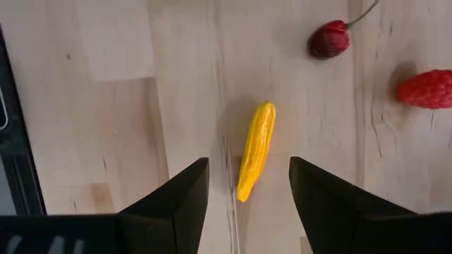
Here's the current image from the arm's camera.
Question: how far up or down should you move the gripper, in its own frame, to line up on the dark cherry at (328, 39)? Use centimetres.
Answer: Move 5.7 cm up.

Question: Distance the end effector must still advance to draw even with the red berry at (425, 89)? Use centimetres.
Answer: About 3.2 cm, forward only.

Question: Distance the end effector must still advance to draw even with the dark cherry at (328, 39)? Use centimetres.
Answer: About 3.8 cm, forward only.

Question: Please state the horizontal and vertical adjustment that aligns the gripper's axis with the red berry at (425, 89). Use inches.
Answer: It's 3.9 in to the right and 1.2 in up in the gripper's frame.

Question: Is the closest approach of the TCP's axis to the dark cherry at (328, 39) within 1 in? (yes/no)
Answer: no

